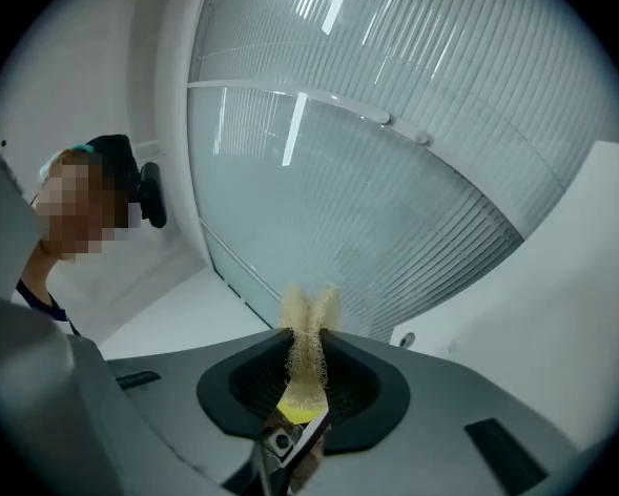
What's the z-distance of point column 180, row 245 from the camera? (Unit: cm) -> 210.7 cm
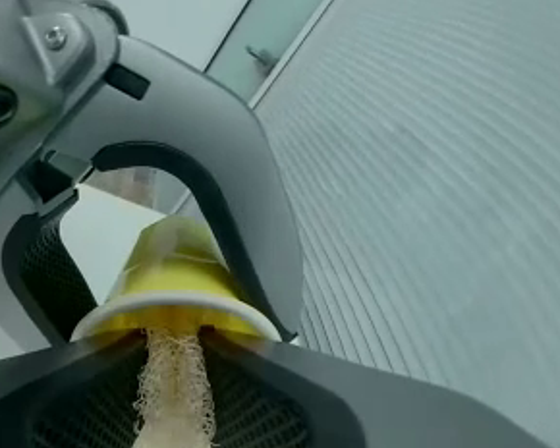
What's the z-distance of point column 78, row 240 from the camera? (Unit: cm) -> 31.1 cm
